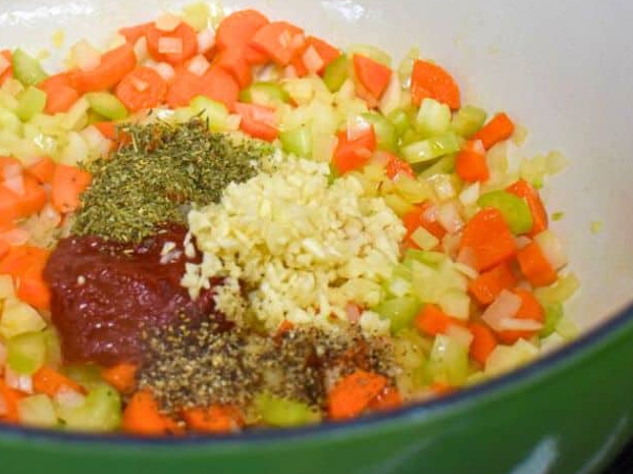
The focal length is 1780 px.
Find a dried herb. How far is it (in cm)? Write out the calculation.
Pixel: (161, 177)
Opposite edges: (73, 219), (257, 143)
Span in the image = √((257 − 73)² + (219 − 143)²) = 199 px
Physical span ≈ 5.4 cm
Depth = focal length × physical span ÷ span in the image = 1780 × 5.4 ÷ 199 = 48.3 cm
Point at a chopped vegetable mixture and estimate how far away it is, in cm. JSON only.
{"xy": [177, 238], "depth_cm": 46.6}
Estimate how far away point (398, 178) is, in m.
0.499
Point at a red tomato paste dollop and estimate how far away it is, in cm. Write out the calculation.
Pixel: (117, 294)
Opposite edges: (51, 317), (198, 259)
Span in the image = √((198 − 51)² + (317 − 259)²) = 158 px
Physical span ≈ 4.0 cm
Depth = focal length × physical span ÷ span in the image = 1780 × 4.0 ÷ 158 = 45.1 cm
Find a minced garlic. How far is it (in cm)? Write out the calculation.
Pixel: (295, 250)
Opposite edges: (195, 240), (398, 254)
Span in the image = √((398 − 195)² + (254 − 240)²) = 203 px
Physical span ≈ 5.2 cm
Depth = focal length × physical span ÷ span in the image = 1780 × 5.2 ÷ 203 = 45.6 cm
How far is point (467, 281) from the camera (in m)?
0.469
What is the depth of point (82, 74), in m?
0.531
